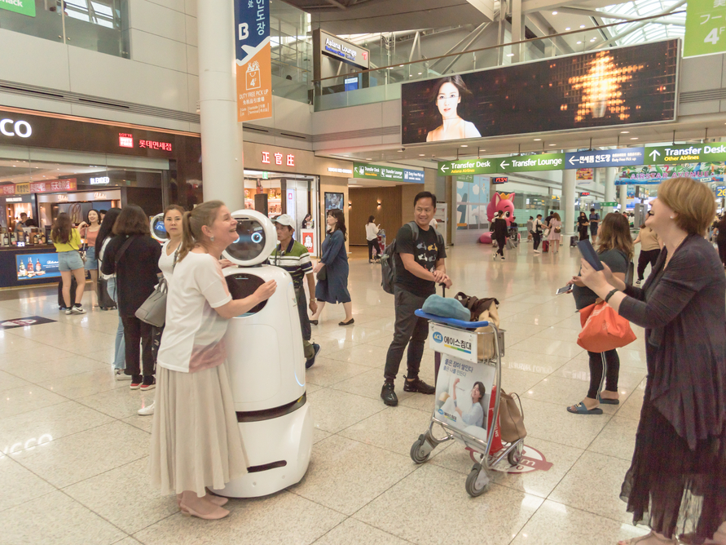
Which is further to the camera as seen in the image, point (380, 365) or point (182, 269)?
point (380, 365)

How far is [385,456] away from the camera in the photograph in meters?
3.01

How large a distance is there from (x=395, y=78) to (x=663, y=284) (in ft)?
39.5

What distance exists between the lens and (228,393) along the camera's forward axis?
240 cm

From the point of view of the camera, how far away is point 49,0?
9.12 meters

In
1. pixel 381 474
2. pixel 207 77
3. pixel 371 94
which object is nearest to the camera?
pixel 381 474

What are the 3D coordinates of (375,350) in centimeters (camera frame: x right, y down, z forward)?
(14, 86, 544)

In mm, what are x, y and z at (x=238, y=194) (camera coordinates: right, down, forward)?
(-2356, -1474, 9400)

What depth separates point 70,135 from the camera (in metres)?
9.41

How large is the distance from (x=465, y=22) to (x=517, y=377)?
1384 centimetres

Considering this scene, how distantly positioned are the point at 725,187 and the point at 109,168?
1891 inches

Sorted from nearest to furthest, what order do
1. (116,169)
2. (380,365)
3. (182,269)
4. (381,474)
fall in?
1. (182,269)
2. (381,474)
3. (380,365)
4. (116,169)

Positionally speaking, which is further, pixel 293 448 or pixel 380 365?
pixel 380 365

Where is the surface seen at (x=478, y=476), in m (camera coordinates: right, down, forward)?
(0.60, 1.05, 2.52)

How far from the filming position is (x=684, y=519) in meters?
1.90

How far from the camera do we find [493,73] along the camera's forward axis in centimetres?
1083

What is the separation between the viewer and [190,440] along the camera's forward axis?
2.31m

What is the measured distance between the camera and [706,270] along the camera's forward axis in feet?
5.62

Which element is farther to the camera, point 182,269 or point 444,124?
point 444,124

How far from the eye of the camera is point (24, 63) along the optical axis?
879cm

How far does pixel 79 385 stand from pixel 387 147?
10.2 metres

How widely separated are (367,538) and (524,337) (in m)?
4.22

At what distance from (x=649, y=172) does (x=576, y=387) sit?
24.8 meters
